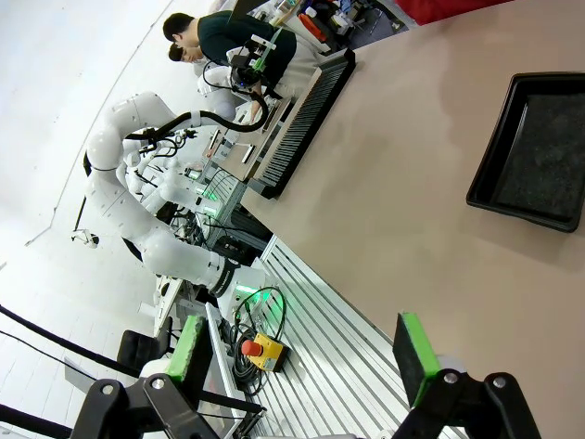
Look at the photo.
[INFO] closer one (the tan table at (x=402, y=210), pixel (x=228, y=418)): tan table at (x=402, y=210)
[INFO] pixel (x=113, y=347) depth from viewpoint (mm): 3210
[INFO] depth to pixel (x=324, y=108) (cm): 86.6
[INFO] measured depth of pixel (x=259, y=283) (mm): 1024
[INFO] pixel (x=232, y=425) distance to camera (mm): 733
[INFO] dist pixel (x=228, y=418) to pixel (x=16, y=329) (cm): 304.0
